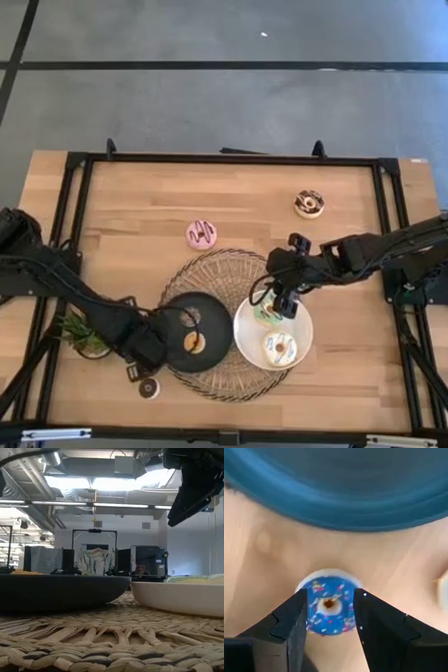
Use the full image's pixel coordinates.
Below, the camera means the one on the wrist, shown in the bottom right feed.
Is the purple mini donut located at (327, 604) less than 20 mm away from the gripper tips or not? nope
